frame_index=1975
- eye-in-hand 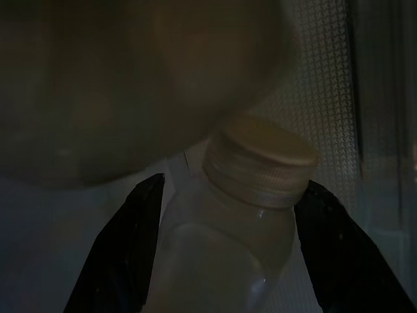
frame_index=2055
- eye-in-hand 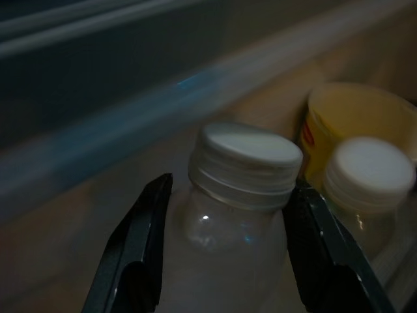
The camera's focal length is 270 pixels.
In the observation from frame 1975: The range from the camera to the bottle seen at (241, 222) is 0.088 m.
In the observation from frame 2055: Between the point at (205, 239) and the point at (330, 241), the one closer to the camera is the point at (330, 241).
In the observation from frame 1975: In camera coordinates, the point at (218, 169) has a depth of 0.087 m.
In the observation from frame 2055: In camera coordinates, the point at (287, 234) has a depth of 0.088 m.
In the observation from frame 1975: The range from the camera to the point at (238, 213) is 0.088 m.
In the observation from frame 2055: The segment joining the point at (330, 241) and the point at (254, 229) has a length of 0.026 m.
